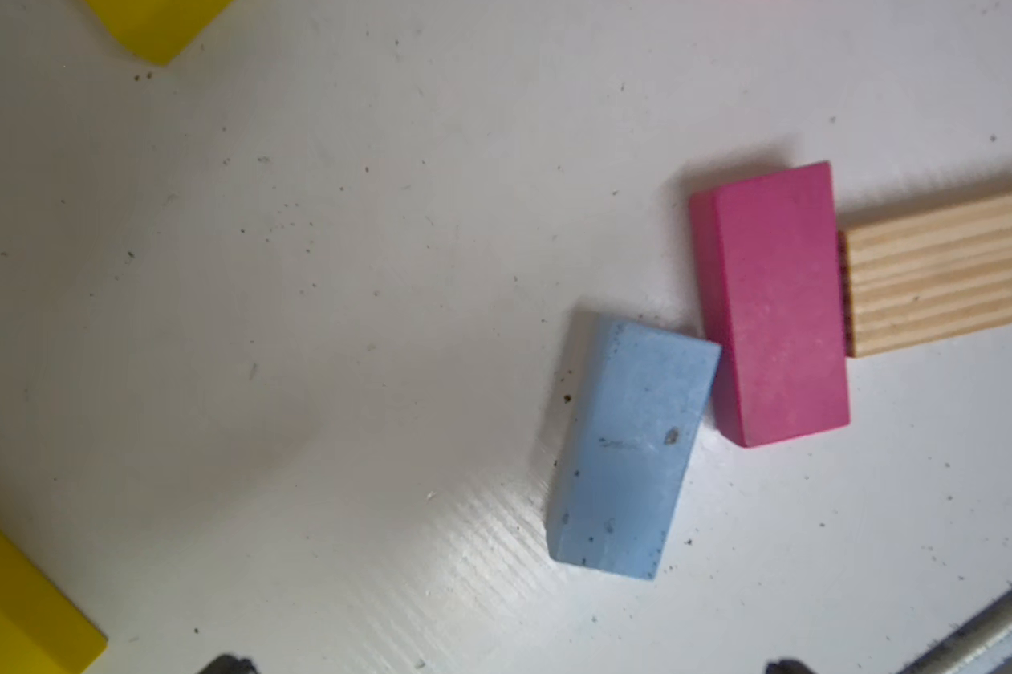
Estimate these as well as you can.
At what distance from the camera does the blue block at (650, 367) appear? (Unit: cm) 12.9 cm
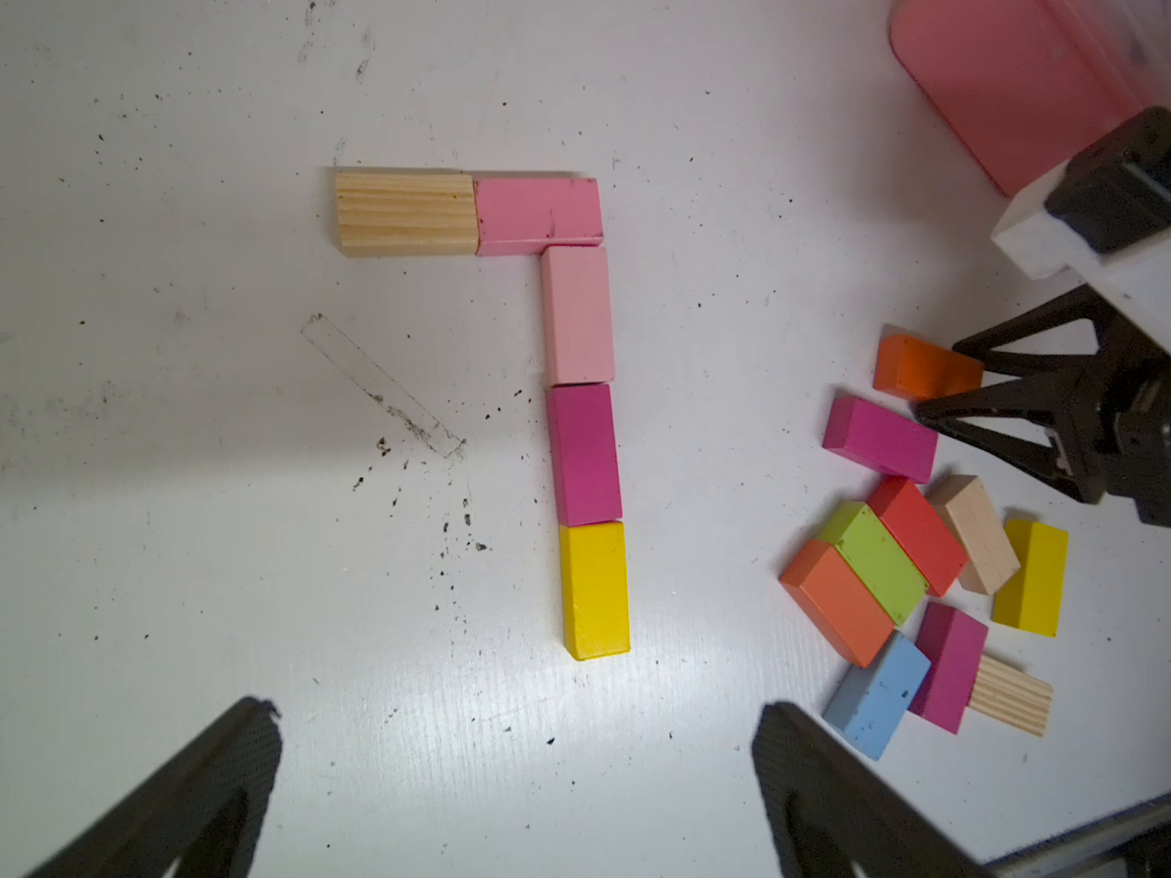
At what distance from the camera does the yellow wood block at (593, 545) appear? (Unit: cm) 23.2 cm
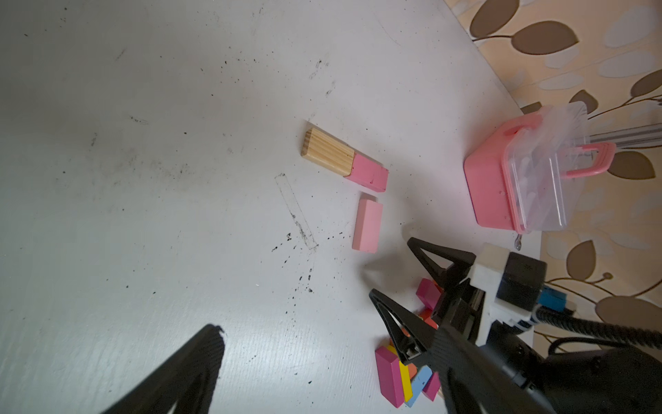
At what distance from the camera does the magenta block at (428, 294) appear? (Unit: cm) 35.0 cm
